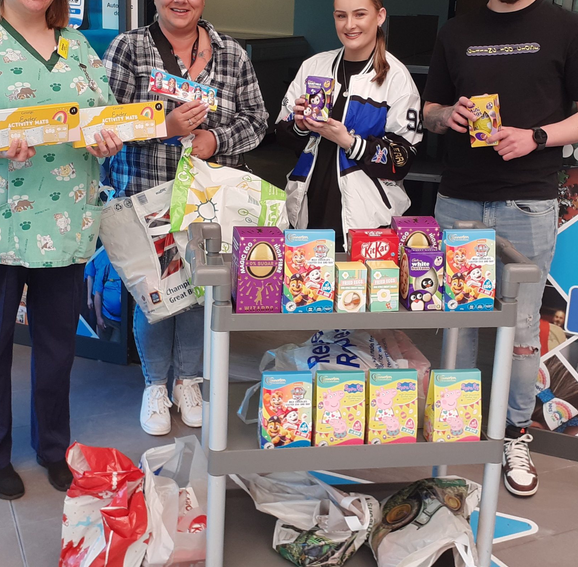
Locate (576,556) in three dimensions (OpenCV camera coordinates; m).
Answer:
(0.91, 0.86, 2.52)

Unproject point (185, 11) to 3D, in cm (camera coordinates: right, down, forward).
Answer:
(-36, -94, 269)

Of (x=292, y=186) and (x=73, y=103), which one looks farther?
(x=292, y=186)

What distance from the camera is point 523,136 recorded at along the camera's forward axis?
8.32ft

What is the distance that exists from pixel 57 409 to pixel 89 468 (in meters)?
0.64

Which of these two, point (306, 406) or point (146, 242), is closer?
point (306, 406)

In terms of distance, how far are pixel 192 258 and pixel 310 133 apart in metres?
0.88

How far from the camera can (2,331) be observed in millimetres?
2550

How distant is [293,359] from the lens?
7.35ft

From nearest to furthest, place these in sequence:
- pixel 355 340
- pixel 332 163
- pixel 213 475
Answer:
1. pixel 213 475
2. pixel 355 340
3. pixel 332 163

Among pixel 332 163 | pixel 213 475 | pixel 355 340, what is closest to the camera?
pixel 213 475

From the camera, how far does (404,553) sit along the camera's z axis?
2.09 m

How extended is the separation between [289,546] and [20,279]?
121cm

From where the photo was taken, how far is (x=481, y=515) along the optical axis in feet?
6.95

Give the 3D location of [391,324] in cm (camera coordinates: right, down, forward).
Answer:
(25, 10, 191)

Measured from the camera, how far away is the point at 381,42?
2.69 m

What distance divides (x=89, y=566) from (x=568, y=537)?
5.07 feet

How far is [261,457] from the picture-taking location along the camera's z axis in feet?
6.34

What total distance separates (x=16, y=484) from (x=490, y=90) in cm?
209

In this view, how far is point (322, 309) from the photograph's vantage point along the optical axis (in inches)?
74.3

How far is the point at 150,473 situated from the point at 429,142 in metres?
4.26

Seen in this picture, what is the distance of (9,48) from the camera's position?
7.56 ft

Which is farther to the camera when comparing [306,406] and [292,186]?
[292,186]
